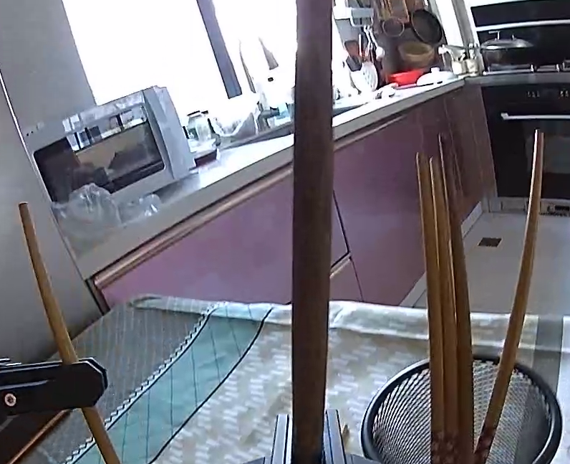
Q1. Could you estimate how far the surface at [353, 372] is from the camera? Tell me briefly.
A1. It's roughly 357 mm from the lens.

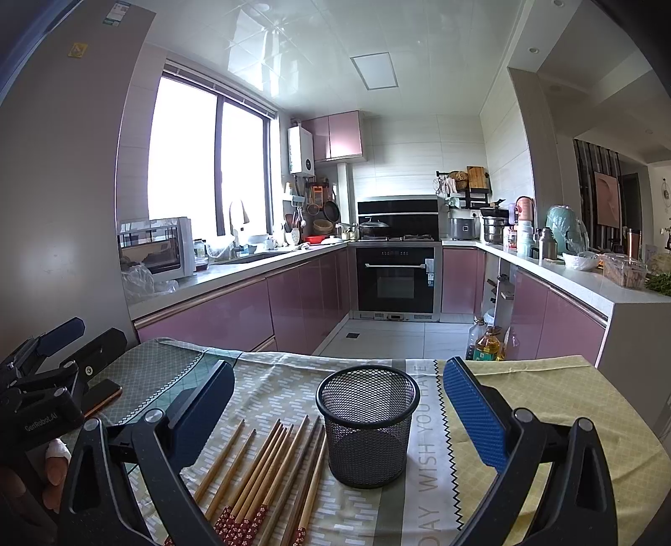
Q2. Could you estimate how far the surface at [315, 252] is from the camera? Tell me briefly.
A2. It's roughly 1756 mm from the lens.

